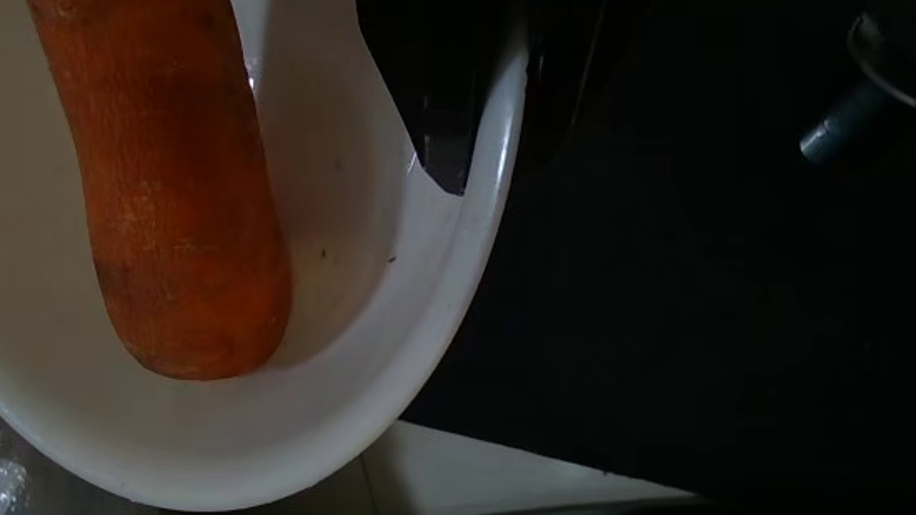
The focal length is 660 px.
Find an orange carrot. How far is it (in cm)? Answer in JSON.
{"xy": [160, 125], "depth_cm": 10.5}
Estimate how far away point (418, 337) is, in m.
0.10
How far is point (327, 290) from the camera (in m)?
0.14
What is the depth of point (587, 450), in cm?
72.6
